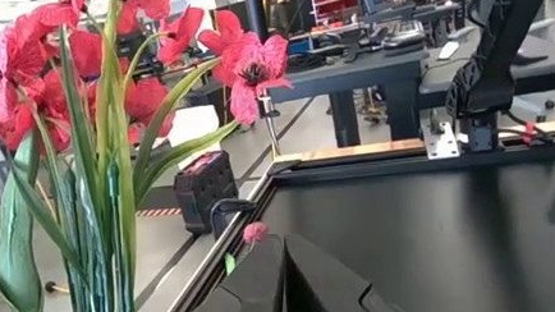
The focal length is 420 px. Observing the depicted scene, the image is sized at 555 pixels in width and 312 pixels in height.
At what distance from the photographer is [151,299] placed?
1.982 metres

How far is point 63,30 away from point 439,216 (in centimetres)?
53.4

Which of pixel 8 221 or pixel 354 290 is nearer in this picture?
pixel 354 290

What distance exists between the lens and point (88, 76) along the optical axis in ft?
0.552

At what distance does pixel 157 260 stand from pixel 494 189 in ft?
6.858

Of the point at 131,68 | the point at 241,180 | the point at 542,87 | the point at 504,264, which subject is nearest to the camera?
the point at 131,68

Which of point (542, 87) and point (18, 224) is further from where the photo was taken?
point (542, 87)

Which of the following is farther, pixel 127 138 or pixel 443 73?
pixel 443 73

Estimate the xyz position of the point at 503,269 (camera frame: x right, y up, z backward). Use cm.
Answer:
(23.6, -11.9, -44.5)

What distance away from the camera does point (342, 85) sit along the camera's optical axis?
1.072 meters

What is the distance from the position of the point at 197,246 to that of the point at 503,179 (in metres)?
2.020

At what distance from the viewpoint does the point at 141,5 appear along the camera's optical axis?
17.8 cm

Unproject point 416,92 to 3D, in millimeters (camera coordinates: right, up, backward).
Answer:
(337, 153, -1053)

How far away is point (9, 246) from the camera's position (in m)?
0.174

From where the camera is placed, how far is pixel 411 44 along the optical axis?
3.406 feet

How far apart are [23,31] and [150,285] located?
85.68 inches

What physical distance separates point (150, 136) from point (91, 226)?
48 mm

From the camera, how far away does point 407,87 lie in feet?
3.474

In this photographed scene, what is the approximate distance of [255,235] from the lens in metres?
0.585

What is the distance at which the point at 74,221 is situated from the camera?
0.544 feet

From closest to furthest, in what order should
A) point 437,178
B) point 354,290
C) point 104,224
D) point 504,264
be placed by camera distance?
point 354,290 → point 104,224 → point 504,264 → point 437,178

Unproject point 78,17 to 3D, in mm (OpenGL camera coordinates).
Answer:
(-75, 52, -153)

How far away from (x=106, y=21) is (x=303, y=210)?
540 mm
